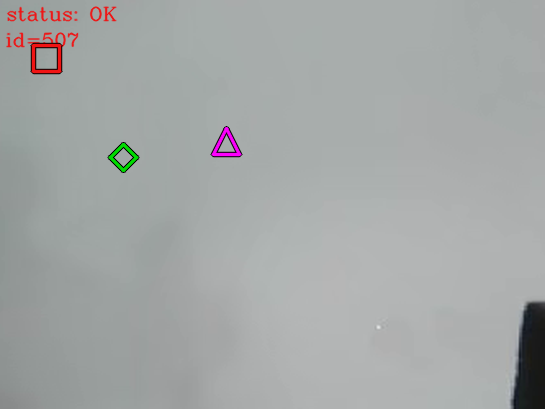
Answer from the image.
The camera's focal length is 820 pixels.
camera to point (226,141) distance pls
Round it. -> 45cm
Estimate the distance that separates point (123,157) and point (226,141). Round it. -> 6cm
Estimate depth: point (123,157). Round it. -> 45cm
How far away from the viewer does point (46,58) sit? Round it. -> 49cm
